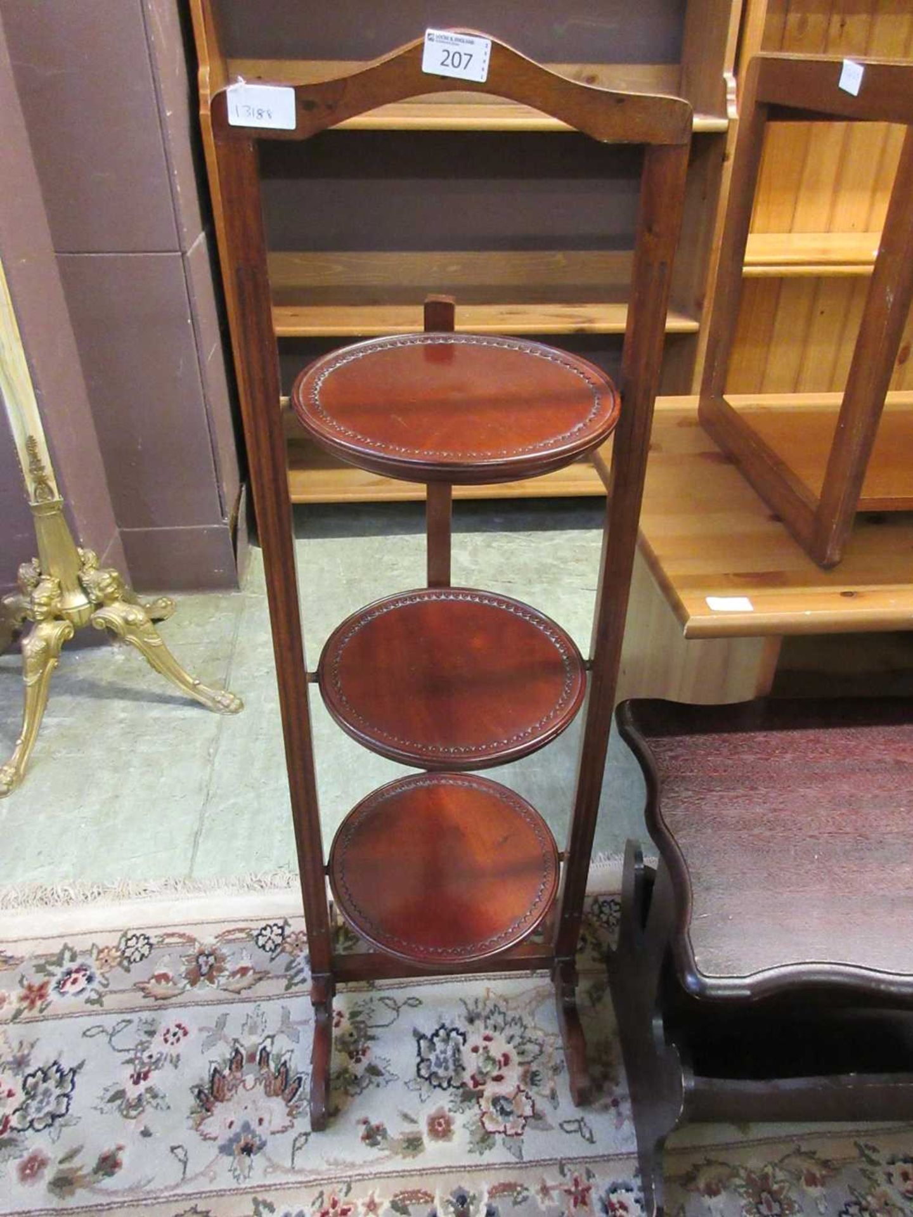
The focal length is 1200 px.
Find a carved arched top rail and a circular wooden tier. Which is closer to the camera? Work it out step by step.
Carved arched top rail: pixel (501, 82), depth ≈ 69.1 cm
Circular wooden tier: pixel (456, 407), depth ≈ 84.5 cm
Compare the depths: 69.1 < 84.5
Closer: carved arched top rail
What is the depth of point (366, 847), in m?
1.099
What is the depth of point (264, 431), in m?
0.790
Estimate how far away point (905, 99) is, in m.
0.862
